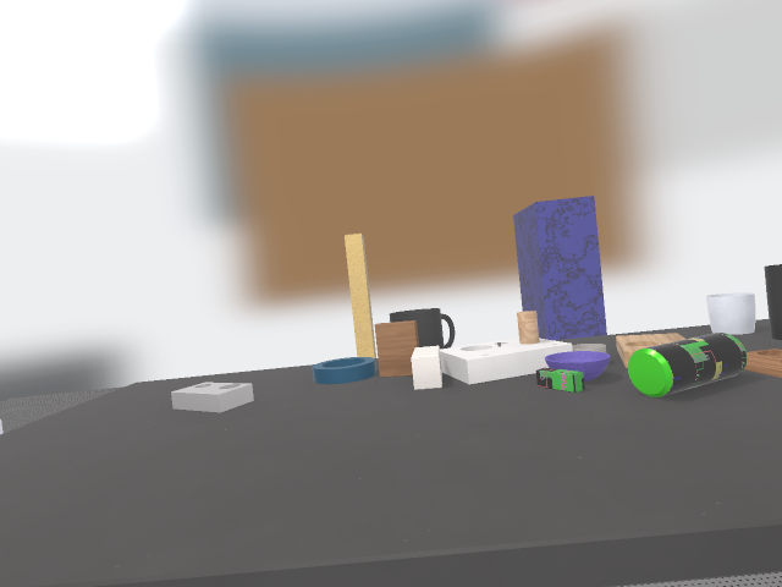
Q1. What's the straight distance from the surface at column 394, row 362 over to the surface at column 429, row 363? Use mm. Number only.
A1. 120

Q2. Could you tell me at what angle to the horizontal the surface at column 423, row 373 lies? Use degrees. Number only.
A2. 90

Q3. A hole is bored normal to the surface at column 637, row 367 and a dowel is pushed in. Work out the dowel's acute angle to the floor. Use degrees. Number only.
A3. 0

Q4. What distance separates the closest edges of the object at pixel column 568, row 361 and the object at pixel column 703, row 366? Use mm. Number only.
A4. 50

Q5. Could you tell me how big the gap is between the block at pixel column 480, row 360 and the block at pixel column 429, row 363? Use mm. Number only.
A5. 6

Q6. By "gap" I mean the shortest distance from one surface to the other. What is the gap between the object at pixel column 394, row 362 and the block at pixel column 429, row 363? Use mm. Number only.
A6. 7

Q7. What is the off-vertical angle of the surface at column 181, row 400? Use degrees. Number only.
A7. 0

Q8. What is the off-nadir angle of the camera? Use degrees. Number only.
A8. 89

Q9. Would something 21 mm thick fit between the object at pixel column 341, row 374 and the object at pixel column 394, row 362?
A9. No.

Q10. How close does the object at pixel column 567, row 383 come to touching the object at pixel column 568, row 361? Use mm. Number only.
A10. 7

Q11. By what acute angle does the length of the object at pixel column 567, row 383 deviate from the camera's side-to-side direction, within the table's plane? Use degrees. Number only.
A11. 56

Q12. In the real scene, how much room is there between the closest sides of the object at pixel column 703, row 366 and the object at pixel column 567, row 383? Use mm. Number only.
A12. 50

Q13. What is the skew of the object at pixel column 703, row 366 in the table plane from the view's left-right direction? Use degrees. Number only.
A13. 23

